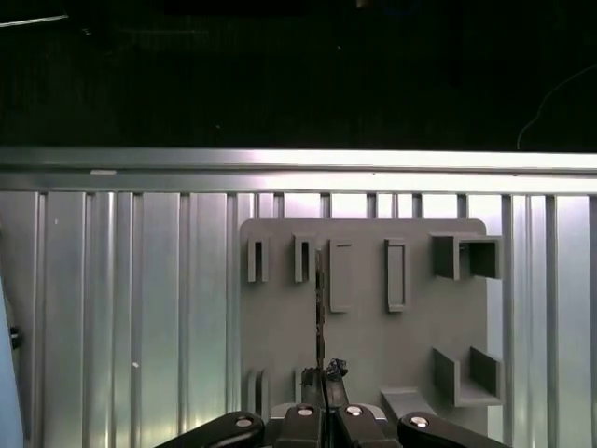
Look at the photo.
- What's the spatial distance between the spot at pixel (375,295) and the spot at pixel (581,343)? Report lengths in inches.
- I get 7.5 inches.
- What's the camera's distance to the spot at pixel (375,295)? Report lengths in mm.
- Roughly 308 millimetres from the viewpoint.
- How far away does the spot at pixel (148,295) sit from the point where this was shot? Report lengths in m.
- Somewhere near 0.308 metres.
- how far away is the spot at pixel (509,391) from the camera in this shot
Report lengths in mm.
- I'd say 318 millimetres.
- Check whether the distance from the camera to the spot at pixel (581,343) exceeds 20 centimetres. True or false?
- true
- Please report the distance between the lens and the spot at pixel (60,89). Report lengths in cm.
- I'd estimate 109.4 centimetres.
